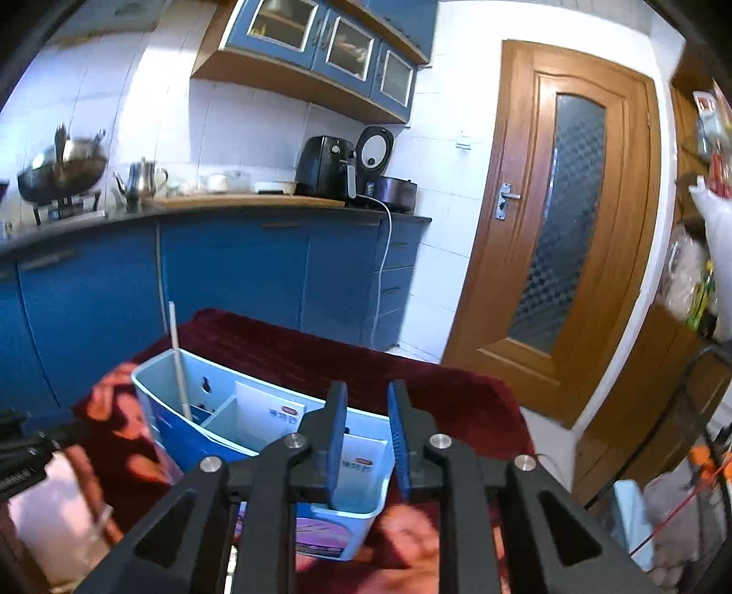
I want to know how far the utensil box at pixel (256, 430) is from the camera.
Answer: 198 mm.
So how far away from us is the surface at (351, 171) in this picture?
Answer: The camera is 1017 mm from the surface at (351, 171).
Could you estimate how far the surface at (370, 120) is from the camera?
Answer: Approximately 1309 mm.
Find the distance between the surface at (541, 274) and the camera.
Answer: The depth is 1101 mm.
